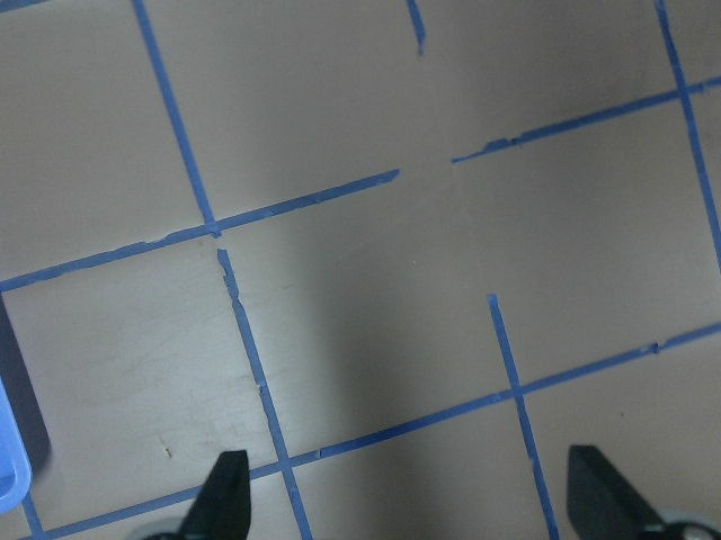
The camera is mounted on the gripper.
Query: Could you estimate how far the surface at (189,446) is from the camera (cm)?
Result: About 49.9 cm.
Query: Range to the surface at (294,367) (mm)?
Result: It's roughly 504 mm from the lens.
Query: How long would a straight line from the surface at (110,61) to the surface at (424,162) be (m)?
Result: Best guess: 0.302 m.
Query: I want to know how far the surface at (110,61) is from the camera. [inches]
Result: Somewhere near 18.6 in.
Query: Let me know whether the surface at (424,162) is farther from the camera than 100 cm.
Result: No.
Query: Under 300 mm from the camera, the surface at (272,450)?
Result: No.
